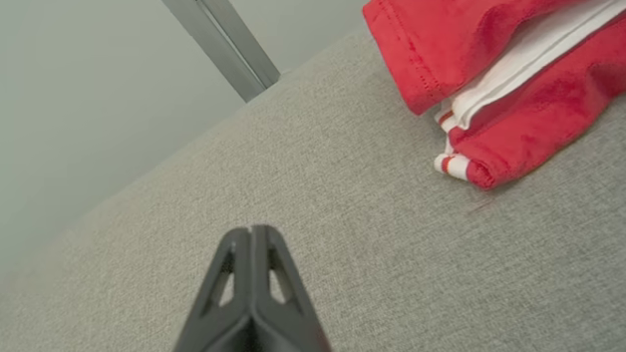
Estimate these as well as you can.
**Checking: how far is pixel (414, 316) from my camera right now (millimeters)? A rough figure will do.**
Approx. 202 mm.

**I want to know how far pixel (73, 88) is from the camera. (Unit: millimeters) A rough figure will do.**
Approx. 665 mm.

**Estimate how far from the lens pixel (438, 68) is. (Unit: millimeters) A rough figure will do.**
Approx. 248 mm.

